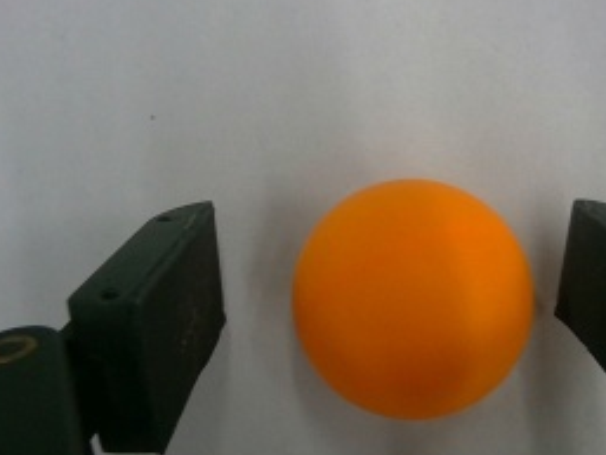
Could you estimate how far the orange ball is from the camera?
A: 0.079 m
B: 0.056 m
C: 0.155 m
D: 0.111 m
A
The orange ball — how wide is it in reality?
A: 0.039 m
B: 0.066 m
A
